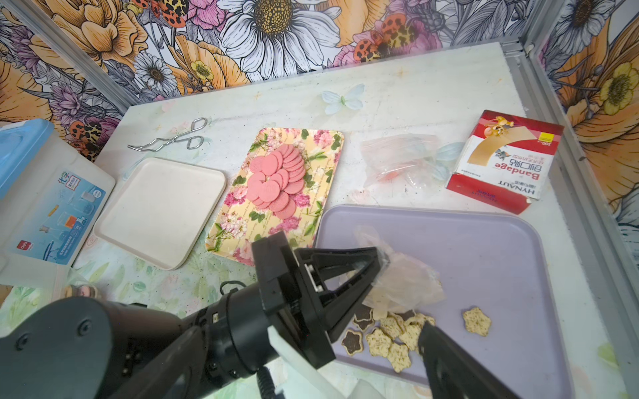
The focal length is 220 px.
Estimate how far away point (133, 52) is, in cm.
66.0
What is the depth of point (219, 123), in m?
0.604
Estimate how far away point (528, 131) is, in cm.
33.9
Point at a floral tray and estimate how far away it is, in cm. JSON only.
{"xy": [245, 223], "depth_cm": 43.6}
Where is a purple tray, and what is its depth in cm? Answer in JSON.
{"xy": [484, 252], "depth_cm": 31.8}
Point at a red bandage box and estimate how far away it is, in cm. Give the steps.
Location: (502, 168)
Edge pixels: (488, 203), (520, 117)
Span in pixels = √((520 − 488)² + (203 − 117)²) = 92 px
True span ≈ 14.1 cm
Distance = focal length × true span / span in pixels = 220 × 14.1 / 92 = 33.7 cm
